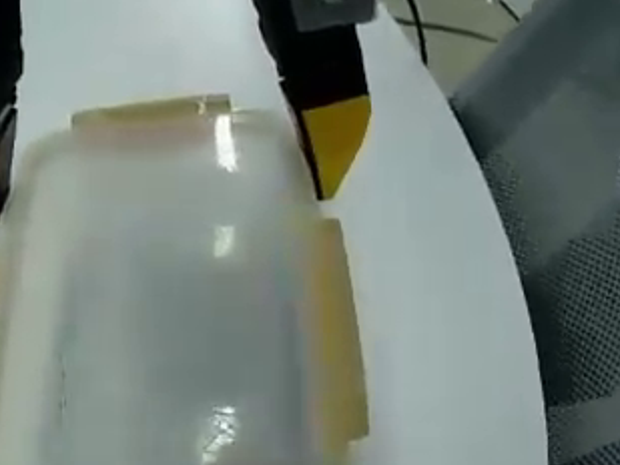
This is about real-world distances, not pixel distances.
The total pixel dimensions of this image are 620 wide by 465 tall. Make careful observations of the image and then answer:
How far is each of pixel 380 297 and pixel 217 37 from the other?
0.224 meters

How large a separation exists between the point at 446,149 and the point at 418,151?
0.82 inches

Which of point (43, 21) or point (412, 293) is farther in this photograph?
point (43, 21)

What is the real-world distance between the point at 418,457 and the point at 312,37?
0.153 metres

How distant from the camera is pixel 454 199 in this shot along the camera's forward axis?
0.229m

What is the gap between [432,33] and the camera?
1910mm

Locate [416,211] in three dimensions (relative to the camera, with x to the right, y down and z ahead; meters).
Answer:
(0.057, -0.012, 0.220)

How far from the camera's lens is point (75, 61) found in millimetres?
272

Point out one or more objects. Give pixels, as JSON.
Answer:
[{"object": "clear plastic food container", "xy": [149, 391]}]

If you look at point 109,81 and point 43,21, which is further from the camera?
point 43,21

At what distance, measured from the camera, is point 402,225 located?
21.4 cm

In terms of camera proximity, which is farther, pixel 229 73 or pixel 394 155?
pixel 229 73

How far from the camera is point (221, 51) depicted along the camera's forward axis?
0.282 metres

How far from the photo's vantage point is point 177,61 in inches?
10.76

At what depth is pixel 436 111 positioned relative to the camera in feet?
0.885

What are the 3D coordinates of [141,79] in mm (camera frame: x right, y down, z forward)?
(-105, -108, 260)

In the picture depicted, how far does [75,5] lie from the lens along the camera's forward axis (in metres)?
0.331

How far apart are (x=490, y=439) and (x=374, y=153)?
0.517 feet
